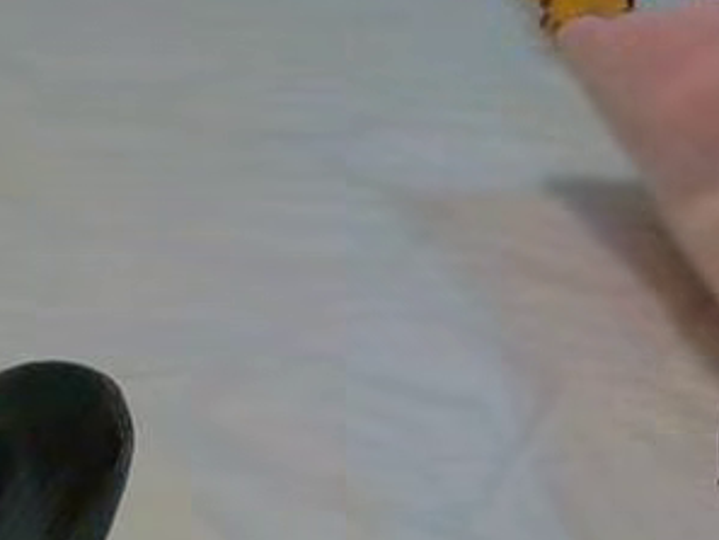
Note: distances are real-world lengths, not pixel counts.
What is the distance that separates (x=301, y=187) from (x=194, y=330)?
0.121 meters

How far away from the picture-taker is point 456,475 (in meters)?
0.327

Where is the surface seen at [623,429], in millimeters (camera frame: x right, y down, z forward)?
(95, 58, 351)

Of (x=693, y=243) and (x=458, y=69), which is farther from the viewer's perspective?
(x=458, y=69)

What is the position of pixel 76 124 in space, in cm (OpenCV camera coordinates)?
(-14.9, -7.6, 52.0)

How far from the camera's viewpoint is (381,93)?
22.65 inches

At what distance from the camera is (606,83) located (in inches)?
16.68

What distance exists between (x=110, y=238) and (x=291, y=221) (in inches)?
3.21

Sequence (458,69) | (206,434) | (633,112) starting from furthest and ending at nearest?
(458,69) > (633,112) > (206,434)

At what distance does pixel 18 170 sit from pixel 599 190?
0.285m

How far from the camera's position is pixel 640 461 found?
33.9 cm

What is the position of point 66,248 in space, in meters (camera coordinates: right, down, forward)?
(-0.126, -0.009, 0.424)

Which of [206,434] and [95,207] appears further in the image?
[95,207]

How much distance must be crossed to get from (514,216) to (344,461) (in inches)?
7.26

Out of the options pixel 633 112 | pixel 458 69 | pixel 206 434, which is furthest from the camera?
pixel 458 69

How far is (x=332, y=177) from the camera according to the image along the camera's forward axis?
0.488 metres

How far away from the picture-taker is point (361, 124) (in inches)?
21.17

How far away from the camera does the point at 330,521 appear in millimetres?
306

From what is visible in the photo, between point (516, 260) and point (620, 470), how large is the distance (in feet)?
0.418

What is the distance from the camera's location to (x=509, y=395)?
14.28 inches

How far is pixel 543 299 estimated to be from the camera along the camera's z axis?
41.4cm

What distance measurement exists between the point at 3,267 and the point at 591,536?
0.258m
